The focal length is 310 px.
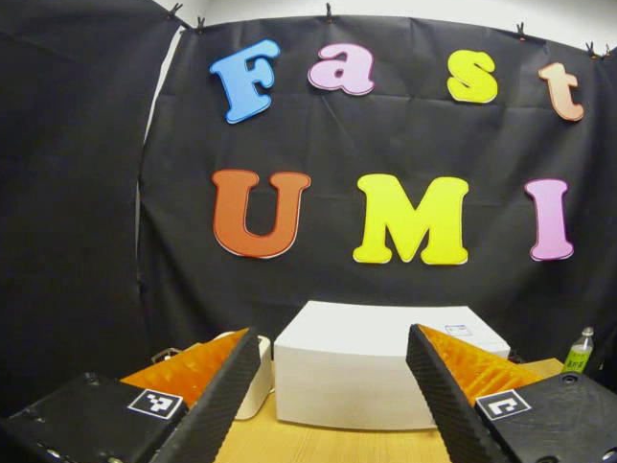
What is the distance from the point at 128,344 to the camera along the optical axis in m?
0.860

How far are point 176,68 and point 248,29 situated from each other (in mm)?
316

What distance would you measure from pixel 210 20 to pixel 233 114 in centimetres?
62.0

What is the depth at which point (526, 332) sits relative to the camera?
28.64 inches

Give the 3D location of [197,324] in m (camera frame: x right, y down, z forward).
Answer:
(-0.368, 0.354, 0.931)

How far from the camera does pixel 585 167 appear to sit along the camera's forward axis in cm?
66.6

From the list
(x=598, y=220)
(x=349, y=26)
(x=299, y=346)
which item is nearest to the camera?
(x=299, y=346)

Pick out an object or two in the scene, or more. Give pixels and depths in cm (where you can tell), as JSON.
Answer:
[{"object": "white toaster", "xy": [258, 385]}, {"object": "white microwave", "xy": [344, 371], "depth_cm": 42.9}]

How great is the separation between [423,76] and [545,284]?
851 millimetres

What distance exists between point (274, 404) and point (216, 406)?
1.939 ft

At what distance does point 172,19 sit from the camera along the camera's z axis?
0.804 m

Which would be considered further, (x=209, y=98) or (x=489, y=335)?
(x=209, y=98)

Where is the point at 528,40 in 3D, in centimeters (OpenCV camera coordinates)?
(84.5, -82.4, 73.5)

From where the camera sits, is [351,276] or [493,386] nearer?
[493,386]

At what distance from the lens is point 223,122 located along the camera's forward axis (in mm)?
912

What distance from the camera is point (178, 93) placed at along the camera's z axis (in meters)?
0.907

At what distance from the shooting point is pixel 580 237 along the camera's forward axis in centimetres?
68.6

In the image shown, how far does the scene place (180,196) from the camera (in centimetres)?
89.9
